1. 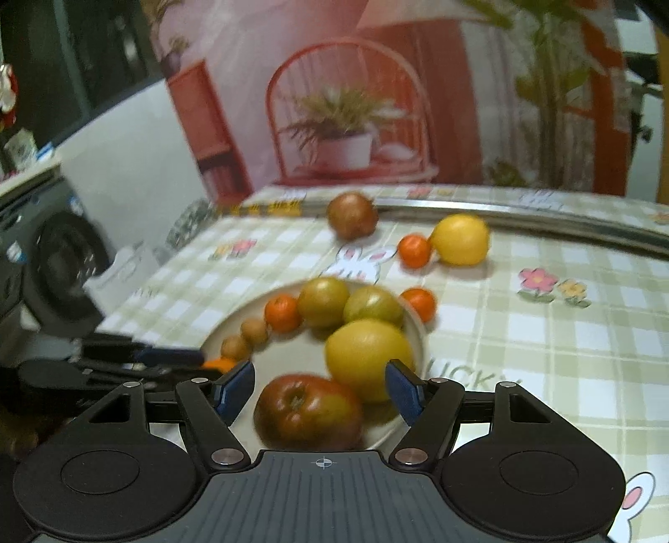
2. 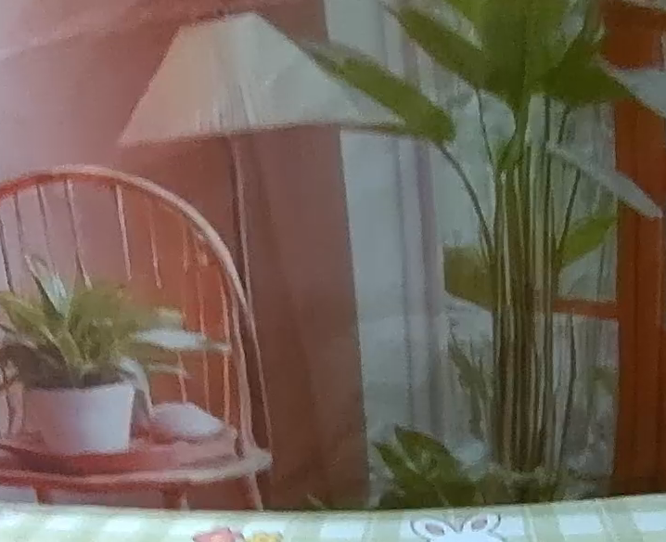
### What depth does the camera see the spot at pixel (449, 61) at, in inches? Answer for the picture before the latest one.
The depth is 18.9 inches.

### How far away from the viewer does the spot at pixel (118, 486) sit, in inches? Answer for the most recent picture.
Close to 30.8 inches.

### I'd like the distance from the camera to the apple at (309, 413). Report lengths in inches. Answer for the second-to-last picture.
Maybe 5.3 inches.

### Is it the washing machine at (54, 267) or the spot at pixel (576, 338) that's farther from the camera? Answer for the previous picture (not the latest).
The farther one is the washing machine at (54, 267).

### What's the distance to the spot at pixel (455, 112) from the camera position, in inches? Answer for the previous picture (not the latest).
Looks like 21.9 inches.

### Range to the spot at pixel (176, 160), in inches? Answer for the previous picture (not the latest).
The depth is 48.9 inches.

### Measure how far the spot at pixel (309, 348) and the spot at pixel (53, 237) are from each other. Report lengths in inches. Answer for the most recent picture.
Around 12.2 inches.

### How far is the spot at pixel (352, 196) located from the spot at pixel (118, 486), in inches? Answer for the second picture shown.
Approximately 17.4 inches.

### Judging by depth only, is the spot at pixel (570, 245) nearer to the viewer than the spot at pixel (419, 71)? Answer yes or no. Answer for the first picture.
Yes.

